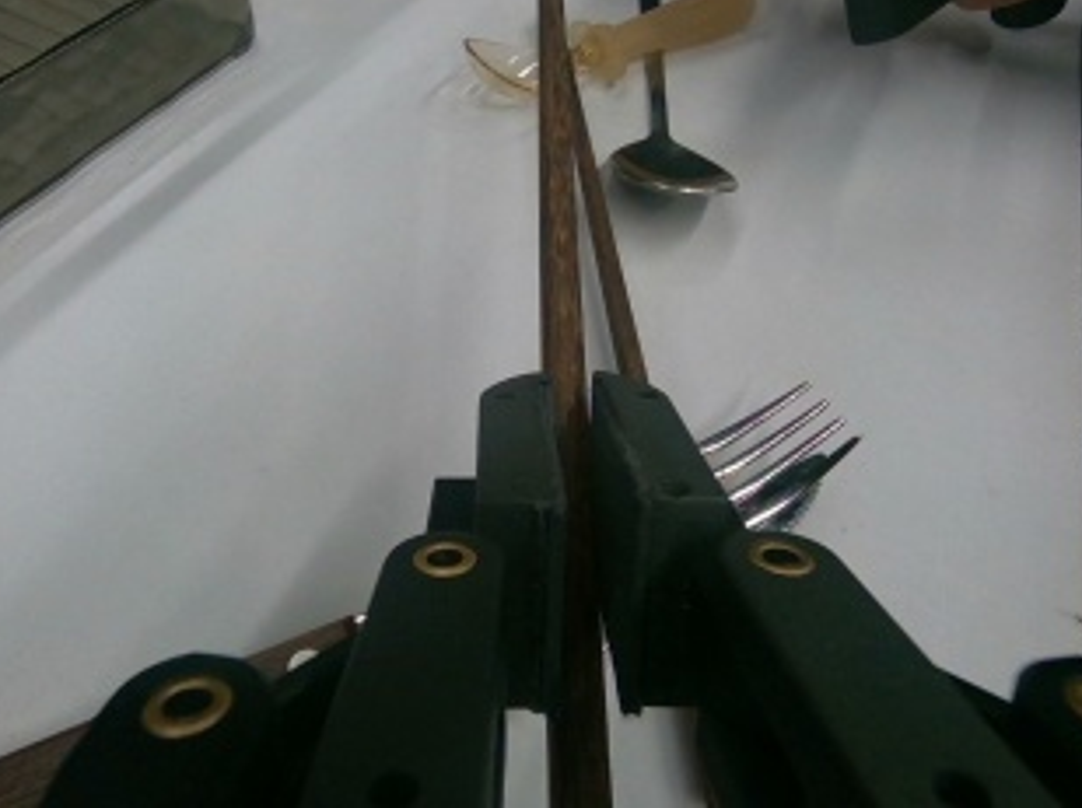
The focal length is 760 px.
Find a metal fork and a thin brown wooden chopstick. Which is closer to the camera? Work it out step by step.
Metal fork: pixel (772, 494), depth ≈ 16.7 cm
Thin brown wooden chopstick: pixel (583, 725), depth ≈ 7.9 cm
Depths: 7.9 < 16.7
Closer: thin brown wooden chopstick
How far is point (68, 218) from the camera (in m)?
0.191
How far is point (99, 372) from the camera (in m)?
0.167
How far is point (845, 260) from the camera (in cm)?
21.9
